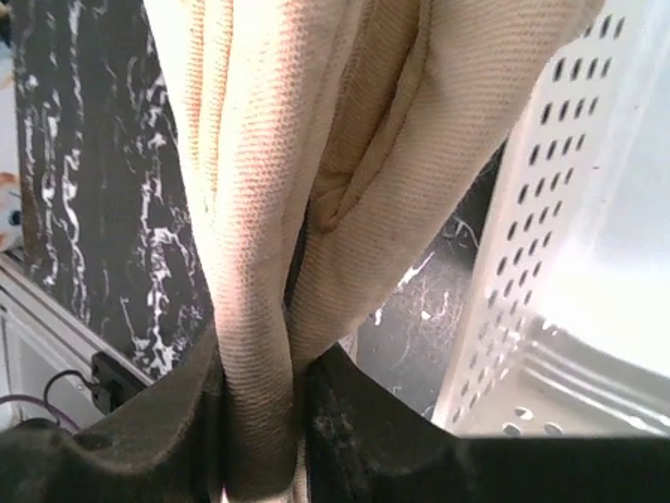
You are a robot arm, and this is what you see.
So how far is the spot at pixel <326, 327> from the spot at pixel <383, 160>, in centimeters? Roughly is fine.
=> 3
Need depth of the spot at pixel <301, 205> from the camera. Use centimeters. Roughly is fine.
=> 9
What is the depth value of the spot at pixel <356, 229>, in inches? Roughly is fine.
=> 4
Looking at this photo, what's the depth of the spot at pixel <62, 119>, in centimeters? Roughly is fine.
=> 52
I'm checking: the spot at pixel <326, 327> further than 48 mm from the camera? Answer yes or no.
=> yes
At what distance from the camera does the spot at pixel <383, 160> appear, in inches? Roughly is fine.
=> 4
